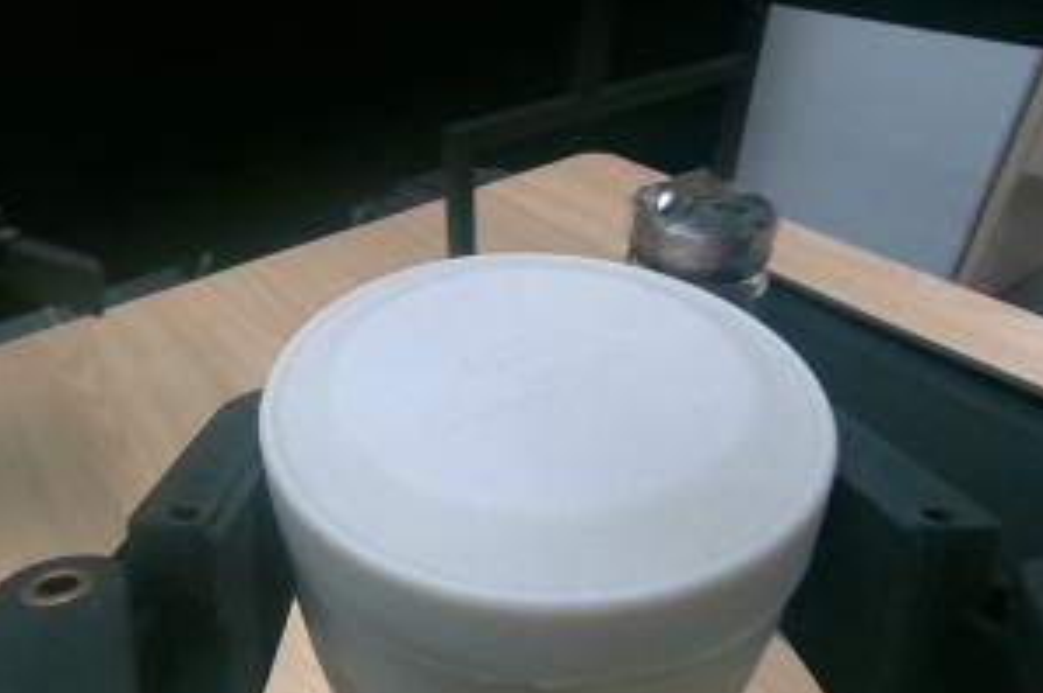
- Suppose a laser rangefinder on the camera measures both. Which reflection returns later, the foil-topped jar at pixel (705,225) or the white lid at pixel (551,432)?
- the foil-topped jar
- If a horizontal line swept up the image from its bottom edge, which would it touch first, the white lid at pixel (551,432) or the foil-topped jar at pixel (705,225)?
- the white lid
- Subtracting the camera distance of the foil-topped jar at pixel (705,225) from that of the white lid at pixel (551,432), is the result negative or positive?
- negative
